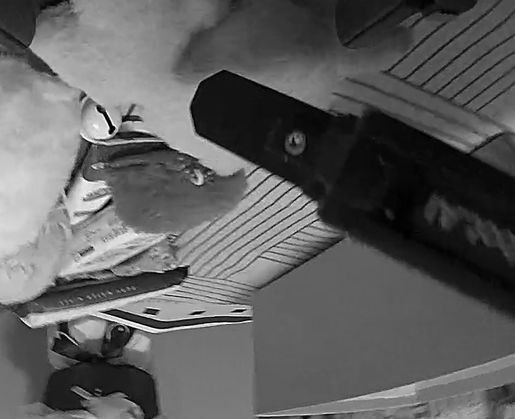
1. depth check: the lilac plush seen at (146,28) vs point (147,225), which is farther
point (147,225)
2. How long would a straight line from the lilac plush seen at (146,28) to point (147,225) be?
Looks like 4.5 in.
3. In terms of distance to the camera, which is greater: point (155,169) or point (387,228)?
Point (155,169) is farther.
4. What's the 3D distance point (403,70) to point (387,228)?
I'd say 5.4 in.
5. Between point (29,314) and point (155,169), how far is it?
Best guess: 6.2 in.
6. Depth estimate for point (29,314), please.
Maybe 12.1 in.
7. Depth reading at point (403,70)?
Depth: 8.0 in.
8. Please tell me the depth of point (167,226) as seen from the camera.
Estimated at 9.3 in.
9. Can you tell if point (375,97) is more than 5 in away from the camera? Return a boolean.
true
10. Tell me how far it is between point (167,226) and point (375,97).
Looks like 4.3 in.
